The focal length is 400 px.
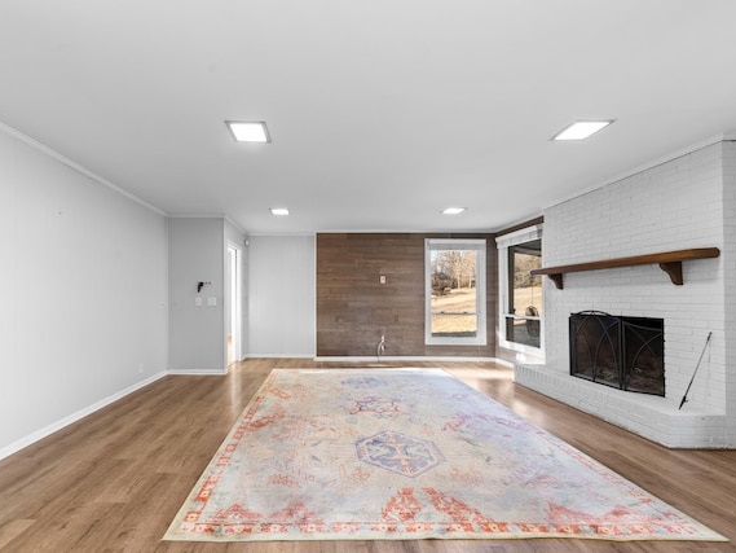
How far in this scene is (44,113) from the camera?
2.78m

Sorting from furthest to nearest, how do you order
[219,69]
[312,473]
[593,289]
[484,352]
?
1. [484,352]
2. [593,289]
3. [312,473]
4. [219,69]

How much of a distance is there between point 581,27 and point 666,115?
4.91 feet

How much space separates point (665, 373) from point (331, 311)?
526 cm

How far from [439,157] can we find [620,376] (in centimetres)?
304

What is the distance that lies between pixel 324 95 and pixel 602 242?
3708 mm

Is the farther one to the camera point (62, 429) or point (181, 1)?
point (62, 429)

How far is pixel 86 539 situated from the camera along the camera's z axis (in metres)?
1.98

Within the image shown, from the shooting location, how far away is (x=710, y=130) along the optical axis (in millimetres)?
3195

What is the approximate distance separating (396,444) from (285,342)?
4970 mm

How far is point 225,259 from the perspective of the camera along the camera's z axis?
6353mm

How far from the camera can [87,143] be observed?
335 cm

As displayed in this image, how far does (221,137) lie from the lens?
10.6 feet

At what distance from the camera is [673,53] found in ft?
7.07

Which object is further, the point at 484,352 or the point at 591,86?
the point at 484,352

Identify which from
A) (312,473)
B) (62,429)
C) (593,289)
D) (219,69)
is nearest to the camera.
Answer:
(219,69)

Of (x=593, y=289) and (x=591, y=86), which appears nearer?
(x=591, y=86)

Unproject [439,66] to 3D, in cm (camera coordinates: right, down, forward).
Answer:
(40, -118, 224)

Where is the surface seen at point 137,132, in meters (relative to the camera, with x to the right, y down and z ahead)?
(-1.83, -1.14, 3.12)

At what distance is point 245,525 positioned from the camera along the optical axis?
2102 millimetres

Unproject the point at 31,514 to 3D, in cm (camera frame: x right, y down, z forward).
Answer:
(-190, 134, 220)

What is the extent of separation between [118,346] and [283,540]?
382cm

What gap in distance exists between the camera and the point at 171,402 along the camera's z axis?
15.0ft
